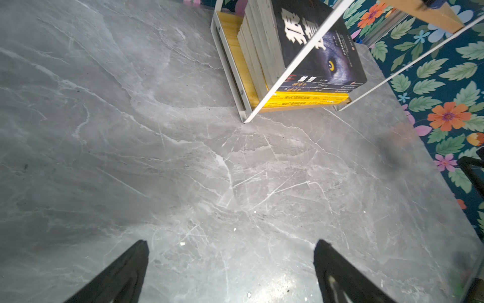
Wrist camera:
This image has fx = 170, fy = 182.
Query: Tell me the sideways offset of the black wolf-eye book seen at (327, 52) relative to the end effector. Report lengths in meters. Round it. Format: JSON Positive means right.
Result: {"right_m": 0.16}
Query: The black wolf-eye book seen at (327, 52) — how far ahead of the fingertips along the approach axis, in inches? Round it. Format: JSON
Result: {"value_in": 10}
